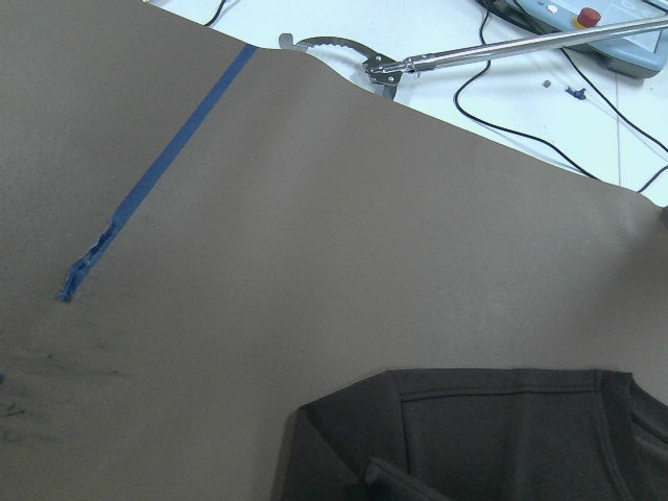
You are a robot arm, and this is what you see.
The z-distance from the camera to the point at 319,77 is 0.40 m.
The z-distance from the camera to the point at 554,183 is 0.39 m.
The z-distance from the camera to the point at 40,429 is 0.23 m.
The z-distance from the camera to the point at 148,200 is 0.30 m.
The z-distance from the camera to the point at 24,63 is 0.34 m.
